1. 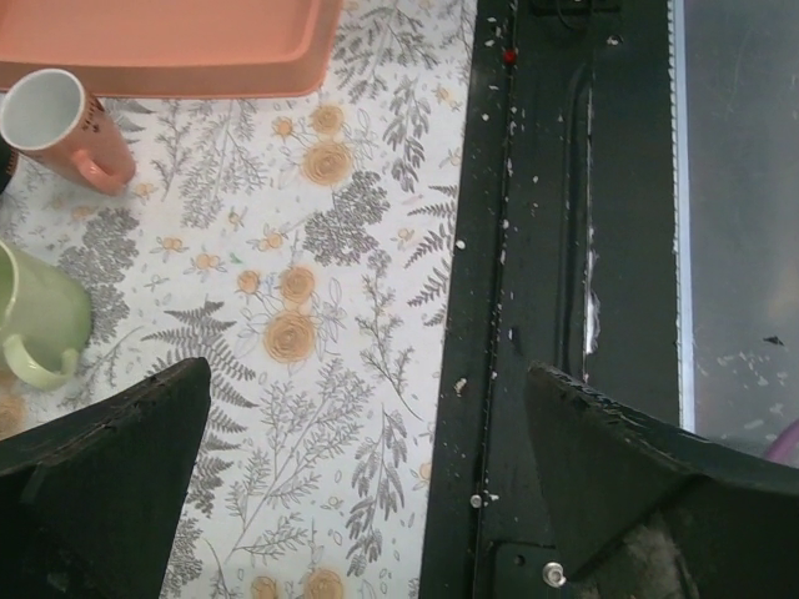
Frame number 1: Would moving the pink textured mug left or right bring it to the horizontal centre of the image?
Right
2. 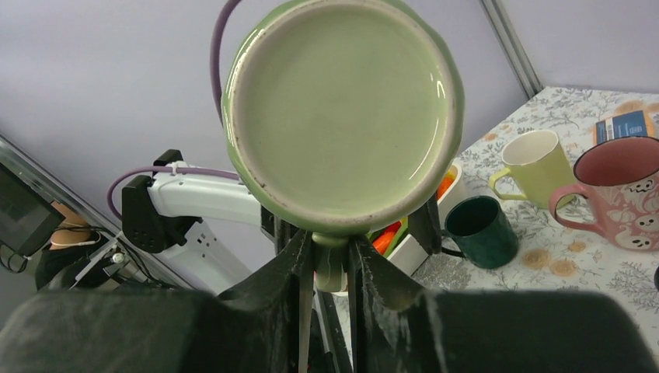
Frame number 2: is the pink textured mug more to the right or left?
Right
